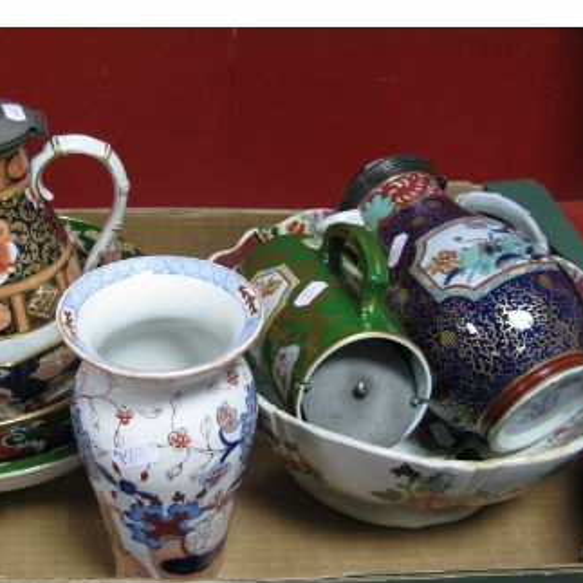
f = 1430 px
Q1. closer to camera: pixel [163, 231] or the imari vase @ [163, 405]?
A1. The imari vase @ [163, 405]

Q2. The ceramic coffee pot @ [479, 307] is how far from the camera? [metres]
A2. About 1.074 meters

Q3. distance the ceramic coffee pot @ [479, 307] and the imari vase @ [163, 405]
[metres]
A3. About 0.267 meters

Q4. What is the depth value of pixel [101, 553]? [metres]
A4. About 1.152 meters

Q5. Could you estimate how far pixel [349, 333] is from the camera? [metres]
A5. About 1.061 meters

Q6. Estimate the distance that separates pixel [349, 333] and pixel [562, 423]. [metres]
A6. About 0.186 meters

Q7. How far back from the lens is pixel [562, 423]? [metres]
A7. About 1.101 meters

